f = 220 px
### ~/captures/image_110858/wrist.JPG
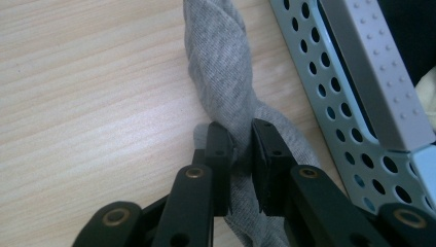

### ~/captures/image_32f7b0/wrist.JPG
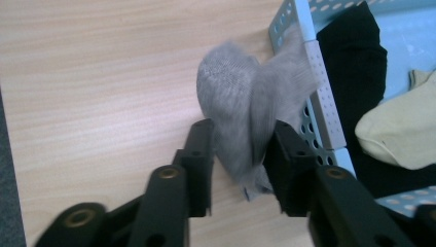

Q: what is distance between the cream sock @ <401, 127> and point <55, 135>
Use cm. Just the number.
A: 35.0
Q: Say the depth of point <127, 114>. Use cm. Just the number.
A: 21.3
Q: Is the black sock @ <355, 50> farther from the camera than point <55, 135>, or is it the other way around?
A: black sock @ <355, 50>
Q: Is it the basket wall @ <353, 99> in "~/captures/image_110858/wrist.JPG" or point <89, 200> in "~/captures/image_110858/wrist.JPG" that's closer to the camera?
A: basket wall @ <353, 99> in "~/captures/image_110858/wrist.JPG"
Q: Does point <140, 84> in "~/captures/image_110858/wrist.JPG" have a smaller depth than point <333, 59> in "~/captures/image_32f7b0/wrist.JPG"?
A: yes
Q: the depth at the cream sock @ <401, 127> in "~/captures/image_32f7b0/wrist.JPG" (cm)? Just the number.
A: 24.1
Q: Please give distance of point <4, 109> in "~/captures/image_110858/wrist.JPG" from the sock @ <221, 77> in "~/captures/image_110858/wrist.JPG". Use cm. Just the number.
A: 14.7
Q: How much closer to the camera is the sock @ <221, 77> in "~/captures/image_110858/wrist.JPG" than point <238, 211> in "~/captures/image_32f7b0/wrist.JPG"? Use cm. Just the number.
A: 12.8
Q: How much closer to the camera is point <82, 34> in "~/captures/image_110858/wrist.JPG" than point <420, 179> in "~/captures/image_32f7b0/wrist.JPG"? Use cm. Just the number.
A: 5.5
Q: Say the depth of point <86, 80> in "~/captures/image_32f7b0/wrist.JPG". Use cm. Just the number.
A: 21.1
